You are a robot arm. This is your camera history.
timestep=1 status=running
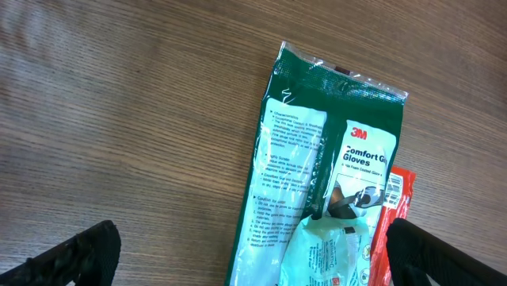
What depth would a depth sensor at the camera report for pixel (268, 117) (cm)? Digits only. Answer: 20.1
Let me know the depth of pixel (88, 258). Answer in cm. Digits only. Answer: 7.2
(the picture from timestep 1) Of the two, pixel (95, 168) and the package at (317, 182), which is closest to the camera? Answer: pixel (95, 168)
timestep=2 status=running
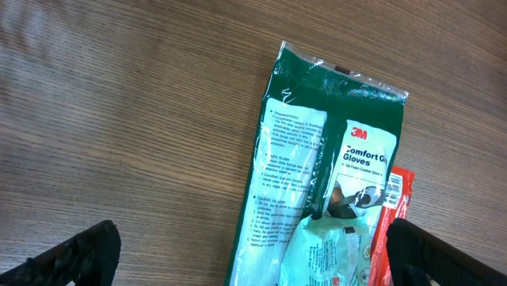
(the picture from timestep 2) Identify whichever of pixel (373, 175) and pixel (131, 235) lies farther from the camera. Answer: pixel (373, 175)
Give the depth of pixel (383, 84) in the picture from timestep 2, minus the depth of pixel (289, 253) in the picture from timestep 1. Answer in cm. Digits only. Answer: 5.1
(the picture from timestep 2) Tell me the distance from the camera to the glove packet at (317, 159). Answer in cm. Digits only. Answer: 21.0
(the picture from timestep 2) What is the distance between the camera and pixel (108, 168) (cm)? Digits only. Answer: 18.2
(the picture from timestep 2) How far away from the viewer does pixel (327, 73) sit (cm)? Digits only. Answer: 21.7
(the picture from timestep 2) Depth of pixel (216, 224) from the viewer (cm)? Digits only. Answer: 20.4
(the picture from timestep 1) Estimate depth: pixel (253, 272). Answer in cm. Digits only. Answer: 19.5
